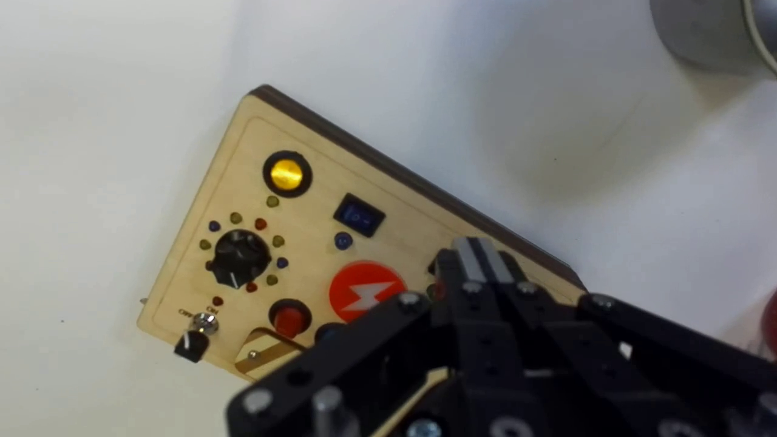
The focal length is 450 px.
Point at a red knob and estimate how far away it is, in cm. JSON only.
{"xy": [291, 319], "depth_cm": 22.4}
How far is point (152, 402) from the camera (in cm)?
30.2
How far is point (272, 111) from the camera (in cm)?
19.1
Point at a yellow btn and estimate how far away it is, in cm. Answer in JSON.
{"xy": [286, 175], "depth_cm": 20.0}
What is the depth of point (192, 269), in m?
0.22
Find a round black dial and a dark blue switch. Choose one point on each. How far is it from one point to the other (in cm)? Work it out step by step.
Round black dial: at (242, 258), depth ≈ 20.7 cm
Dark blue switch: at (359, 215), depth ≈ 20.7 cm
Difference in the image plane ≈ 5.8 cm
Depth difference = 20.7 - 20.7 = 0.0 cm
Distance = sqrt(difference in the image plane^2 + depth difference^2) = sqrt(5.8^2 + 0.0^2) = 5.8 cm
